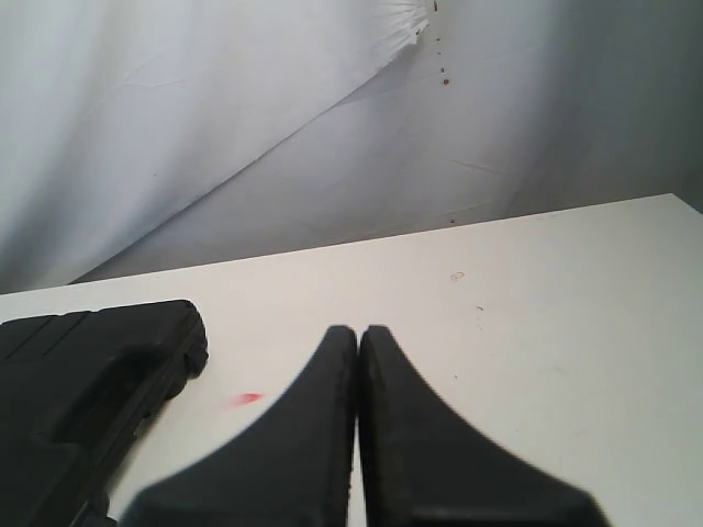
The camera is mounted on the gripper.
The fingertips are 21.2 centimeters off the work surface.
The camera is 29.1 centimeters above the work surface.
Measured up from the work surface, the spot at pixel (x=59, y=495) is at 5.3 centimeters.
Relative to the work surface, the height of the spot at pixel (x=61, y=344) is 5.5 centimeters.
